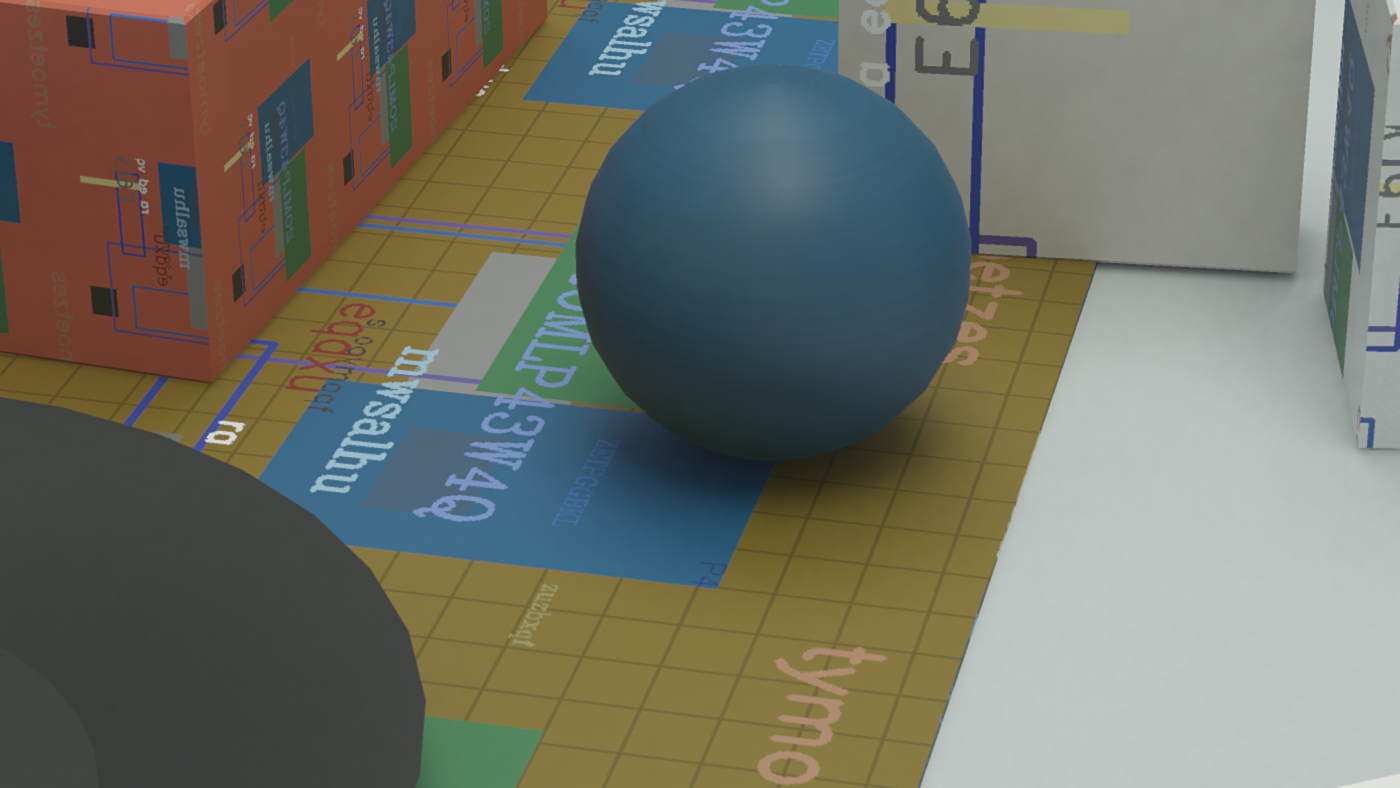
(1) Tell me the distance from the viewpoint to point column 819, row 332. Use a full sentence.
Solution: In this image, the depth of point column 819, row 332 is roughly 62.0 centimetres.
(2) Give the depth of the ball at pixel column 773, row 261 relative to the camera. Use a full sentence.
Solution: The photo places the ball at pixel column 773, row 261 at a depth of 61.7 centimetres.
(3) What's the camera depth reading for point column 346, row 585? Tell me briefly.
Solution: The depth of point column 346, row 585 is 59.1 centimetres.
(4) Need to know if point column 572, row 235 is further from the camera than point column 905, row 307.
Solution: yes
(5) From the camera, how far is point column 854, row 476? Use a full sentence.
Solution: From where the picture was taken, point column 854, row 476 is about 65.3 centimetres away.
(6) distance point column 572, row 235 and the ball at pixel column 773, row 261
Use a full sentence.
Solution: The actual distance between point column 572, row 235 and the ball at pixel column 773, row 261 is close to 12.6 centimetres.
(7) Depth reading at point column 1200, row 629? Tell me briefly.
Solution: Point column 1200, row 629 sits 61.1 centimetres from the camera.
